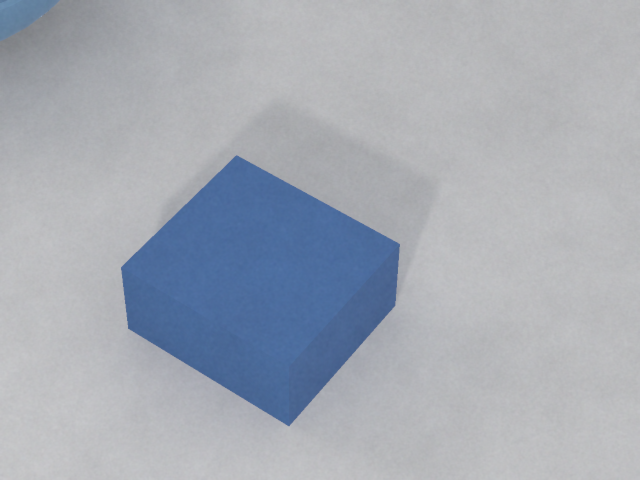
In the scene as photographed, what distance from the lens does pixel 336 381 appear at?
516mm

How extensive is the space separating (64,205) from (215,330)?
9.1 centimetres

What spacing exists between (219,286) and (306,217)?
37mm

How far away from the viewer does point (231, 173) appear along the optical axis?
0.529 meters

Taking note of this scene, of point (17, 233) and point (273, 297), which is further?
point (17, 233)

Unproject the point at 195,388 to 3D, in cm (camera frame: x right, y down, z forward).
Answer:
(-3.7, 4.4, 51.3)

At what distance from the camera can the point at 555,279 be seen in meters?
0.542

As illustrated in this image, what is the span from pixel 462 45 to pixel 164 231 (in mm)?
151

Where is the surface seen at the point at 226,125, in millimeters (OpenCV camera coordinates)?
(-31, -39, 583)

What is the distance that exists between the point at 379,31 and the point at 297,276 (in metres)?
0.142

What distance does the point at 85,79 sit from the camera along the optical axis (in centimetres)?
59.7

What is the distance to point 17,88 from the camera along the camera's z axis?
594mm

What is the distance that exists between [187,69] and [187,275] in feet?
0.393

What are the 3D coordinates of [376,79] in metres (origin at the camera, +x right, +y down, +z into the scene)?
(0.020, -0.055, 0.599)

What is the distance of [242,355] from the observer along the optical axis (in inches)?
19.47

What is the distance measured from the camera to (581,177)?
0.570 metres

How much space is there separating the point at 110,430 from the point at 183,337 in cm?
3.4

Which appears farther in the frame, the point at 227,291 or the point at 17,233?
the point at 17,233

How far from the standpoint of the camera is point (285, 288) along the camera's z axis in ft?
1.642

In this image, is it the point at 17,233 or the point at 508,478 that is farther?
the point at 17,233

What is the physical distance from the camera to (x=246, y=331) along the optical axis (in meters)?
0.490
